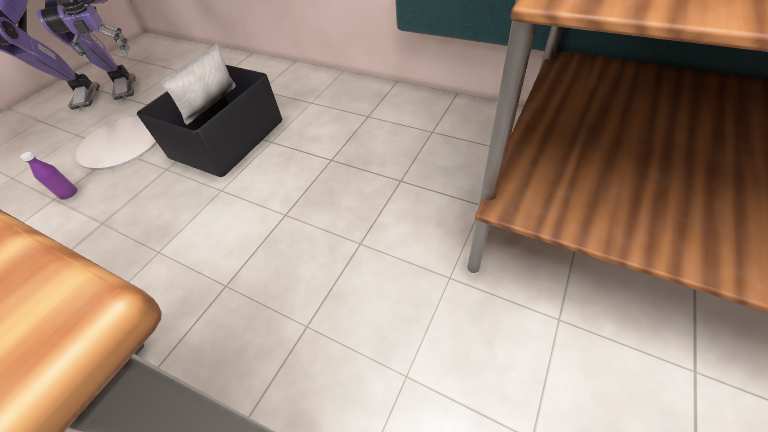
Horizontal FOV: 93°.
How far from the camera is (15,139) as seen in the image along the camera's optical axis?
169.3cm

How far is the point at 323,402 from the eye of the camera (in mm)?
871

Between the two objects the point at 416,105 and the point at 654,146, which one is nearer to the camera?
the point at 654,146

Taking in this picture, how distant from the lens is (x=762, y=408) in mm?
791

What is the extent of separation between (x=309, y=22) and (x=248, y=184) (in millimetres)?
890

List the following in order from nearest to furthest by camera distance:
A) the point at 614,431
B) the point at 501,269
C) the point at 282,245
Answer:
the point at 614,431 → the point at 501,269 → the point at 282,245

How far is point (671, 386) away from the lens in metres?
0.832

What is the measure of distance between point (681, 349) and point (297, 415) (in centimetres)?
93.6

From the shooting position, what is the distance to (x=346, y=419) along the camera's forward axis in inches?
33.23

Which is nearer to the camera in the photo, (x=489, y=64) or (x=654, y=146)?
(x=654, y=146)

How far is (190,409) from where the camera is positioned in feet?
1.061

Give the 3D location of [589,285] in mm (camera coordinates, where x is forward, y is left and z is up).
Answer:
(1003, -567, -192)

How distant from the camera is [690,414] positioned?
2.608 ft

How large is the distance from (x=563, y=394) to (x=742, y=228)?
500mm

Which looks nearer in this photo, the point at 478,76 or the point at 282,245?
the point at 282,245

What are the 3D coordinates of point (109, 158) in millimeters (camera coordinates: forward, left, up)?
(1503, 1134, 238)

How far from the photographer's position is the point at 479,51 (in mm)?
1455

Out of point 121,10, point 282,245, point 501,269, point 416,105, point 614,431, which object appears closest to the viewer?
point 614,431

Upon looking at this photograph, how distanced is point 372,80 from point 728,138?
1338mm

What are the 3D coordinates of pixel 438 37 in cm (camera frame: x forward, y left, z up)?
(149.1, -22.3, 73.2)

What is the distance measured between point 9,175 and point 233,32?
1220mm

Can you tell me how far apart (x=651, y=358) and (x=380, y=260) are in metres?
0.724

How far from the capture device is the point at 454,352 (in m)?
0.919
